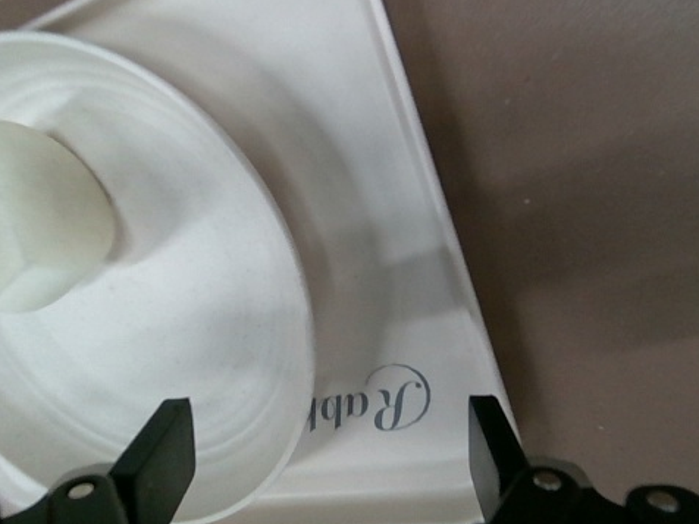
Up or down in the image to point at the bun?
up
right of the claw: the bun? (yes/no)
no
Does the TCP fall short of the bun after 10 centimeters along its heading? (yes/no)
no
